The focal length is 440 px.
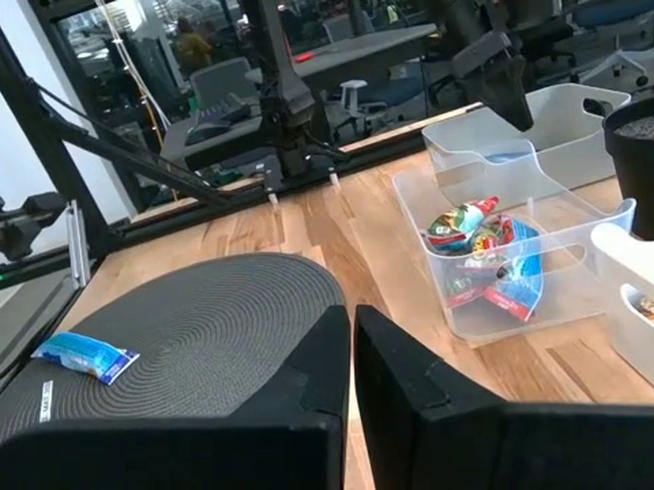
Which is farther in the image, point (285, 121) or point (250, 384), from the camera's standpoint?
point (285, 121)

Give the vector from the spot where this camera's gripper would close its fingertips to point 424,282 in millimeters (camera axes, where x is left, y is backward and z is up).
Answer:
(-87, -316, -17)

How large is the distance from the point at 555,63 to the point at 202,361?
157.78 inches

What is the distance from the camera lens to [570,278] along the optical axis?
31.8 centimetres

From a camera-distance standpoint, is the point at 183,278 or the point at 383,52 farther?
the point at 383,52

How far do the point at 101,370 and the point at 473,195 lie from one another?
421 millimetres

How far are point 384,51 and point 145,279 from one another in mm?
843

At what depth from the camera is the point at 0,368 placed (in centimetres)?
49.9

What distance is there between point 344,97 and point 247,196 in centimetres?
274.2

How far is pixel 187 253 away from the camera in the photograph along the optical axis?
654mm

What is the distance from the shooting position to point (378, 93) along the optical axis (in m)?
3.394

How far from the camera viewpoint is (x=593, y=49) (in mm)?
3609

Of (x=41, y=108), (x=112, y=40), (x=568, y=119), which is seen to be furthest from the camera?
(x=112, y=40)

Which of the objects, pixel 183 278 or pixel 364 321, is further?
pixel 183 278

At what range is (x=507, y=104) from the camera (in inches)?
18.47

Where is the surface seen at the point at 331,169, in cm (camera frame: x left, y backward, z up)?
(-0.7, -74.6, 12.7)

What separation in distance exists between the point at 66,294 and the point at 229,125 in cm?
62.8

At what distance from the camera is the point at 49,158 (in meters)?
0.674

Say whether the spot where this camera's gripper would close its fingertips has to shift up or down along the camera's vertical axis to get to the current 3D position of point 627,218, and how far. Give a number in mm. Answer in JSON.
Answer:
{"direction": "up", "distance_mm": 36}

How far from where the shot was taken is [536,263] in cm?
32.4

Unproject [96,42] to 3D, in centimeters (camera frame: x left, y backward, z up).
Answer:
(175.3, -323.8, 153.1)

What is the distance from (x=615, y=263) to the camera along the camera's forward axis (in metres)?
0.257

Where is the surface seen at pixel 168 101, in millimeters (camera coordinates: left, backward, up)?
(1267, -3445, 1142)

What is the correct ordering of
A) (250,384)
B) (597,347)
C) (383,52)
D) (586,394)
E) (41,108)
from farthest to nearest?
(383,52) > (41,108) > (250,384) > (597,347) > (586,394)

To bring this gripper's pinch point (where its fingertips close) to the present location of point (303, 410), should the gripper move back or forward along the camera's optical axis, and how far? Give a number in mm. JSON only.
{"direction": "back", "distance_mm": 52}

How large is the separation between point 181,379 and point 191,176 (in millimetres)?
454

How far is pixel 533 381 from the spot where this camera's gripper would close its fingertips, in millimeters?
236
